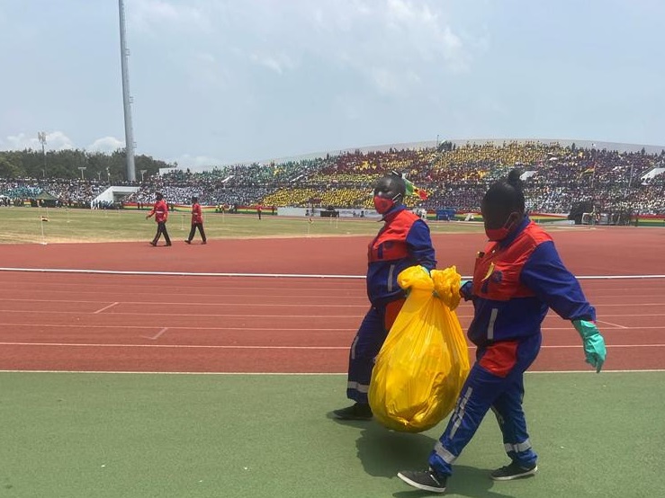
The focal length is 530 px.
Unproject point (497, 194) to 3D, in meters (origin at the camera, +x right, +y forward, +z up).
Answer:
(0.91, 2.92, 0.30)

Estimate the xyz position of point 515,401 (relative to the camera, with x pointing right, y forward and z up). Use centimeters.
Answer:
(105, 305, -88)

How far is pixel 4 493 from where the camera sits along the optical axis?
2884 millimetres

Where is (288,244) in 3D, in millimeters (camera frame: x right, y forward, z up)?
(-1789, 21481, 201)

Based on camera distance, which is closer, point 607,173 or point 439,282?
point 439,282

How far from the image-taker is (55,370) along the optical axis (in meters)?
5.15

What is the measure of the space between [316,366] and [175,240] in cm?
1728

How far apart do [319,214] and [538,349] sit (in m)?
56.3

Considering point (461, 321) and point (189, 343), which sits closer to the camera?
point (189, 343)

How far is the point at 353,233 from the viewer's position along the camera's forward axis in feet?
101

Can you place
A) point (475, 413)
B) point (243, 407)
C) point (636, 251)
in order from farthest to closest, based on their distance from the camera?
point (636, 251), point (243, 407), point (475, 413)

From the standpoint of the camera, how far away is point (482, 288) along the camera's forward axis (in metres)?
2.91

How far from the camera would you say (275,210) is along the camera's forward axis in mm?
60895

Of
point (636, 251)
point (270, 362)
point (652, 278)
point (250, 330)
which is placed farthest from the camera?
point (636, 251)

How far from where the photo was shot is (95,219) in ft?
116

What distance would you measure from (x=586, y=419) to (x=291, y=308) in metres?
5.08

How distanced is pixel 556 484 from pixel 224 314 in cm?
566

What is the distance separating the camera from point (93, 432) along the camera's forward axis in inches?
144

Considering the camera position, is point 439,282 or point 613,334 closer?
point 439,282

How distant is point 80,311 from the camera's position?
25.8 ft

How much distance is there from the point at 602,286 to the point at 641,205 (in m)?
48.6

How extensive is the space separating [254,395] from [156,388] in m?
0.89

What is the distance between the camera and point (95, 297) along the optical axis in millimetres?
8993
